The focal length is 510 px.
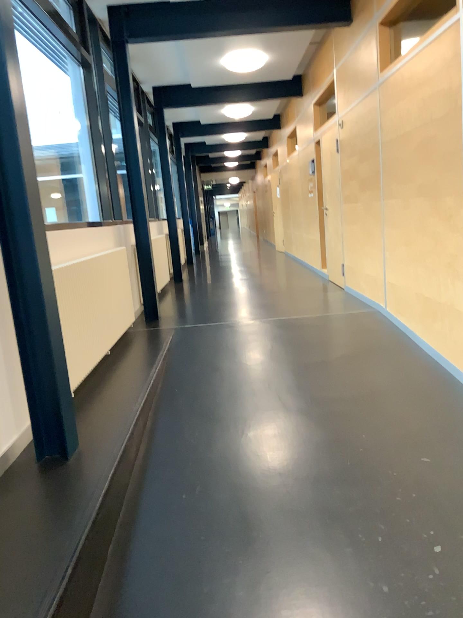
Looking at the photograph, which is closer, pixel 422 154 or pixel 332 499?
pixel 332 499

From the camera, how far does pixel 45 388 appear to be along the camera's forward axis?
2.39m

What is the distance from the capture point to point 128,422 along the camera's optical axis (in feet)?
9.25

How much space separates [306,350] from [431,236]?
1277 mm

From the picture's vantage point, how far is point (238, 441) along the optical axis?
112 inches

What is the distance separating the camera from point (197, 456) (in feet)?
8.96

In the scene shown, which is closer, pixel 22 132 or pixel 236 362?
pixel 22 132

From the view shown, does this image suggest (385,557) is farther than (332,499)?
No

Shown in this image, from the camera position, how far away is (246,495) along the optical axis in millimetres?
2373

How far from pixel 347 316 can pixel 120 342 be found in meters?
2.12

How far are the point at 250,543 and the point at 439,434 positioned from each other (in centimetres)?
126

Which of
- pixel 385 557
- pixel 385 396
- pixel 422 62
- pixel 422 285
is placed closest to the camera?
pixel 385 557

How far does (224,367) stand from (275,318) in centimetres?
119

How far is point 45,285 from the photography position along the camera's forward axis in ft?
7.61

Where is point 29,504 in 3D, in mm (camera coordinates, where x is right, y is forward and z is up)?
(-793, 2010, -795)

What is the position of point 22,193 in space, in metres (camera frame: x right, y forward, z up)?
(-0.93, 2.28, 0.49)

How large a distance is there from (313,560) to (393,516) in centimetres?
42

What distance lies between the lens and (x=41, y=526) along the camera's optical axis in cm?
186

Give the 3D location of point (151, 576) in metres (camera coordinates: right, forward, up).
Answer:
(-0.30, 1.93, -1.04)

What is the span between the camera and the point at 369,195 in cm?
500

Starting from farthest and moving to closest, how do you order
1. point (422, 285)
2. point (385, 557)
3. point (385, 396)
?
point (422, 285), point (385, 396), point (385, 557)

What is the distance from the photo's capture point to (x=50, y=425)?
2.43 metres

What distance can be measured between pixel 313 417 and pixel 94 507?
1463mm
